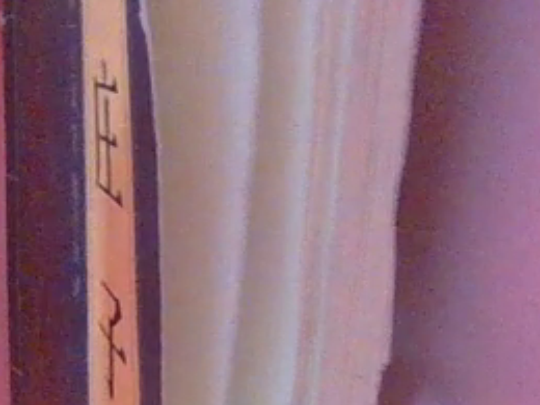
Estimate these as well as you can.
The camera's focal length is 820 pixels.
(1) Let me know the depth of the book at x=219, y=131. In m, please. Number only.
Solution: 0.088
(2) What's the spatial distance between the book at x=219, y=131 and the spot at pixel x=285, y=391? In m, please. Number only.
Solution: 0.029
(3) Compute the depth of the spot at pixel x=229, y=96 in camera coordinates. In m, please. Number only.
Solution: 0.088
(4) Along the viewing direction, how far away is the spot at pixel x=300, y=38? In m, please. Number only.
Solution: 0.087
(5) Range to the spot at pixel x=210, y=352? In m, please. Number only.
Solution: 0.089
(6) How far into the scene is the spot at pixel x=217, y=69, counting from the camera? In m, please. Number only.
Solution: 0.088
